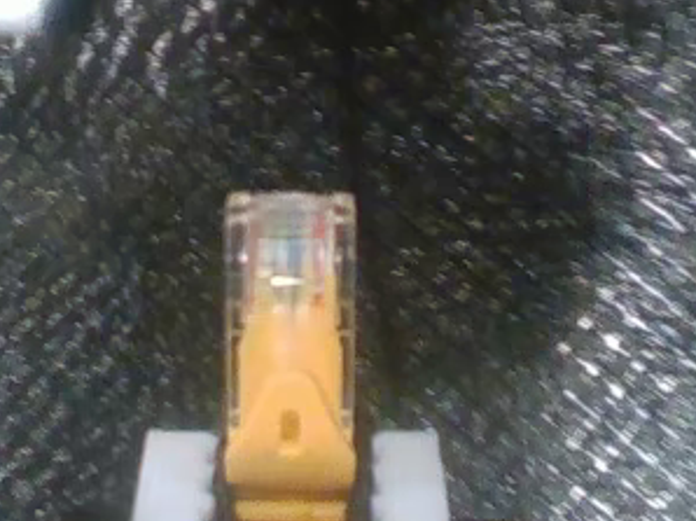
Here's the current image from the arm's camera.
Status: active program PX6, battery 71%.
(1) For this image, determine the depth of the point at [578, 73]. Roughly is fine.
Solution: ~39 centimetres
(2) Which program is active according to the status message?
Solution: The active program is PX6.
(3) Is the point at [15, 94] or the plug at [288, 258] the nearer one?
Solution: the plug at [288, 258]
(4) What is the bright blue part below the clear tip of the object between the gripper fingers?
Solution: It's yellow-orange, not blue.
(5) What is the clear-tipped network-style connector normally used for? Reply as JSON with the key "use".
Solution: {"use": "connecting a network cable to a device or socket"}
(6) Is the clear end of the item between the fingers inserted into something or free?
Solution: Free, not inserted.
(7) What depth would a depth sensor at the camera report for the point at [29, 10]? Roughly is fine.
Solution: ~41 centimetres
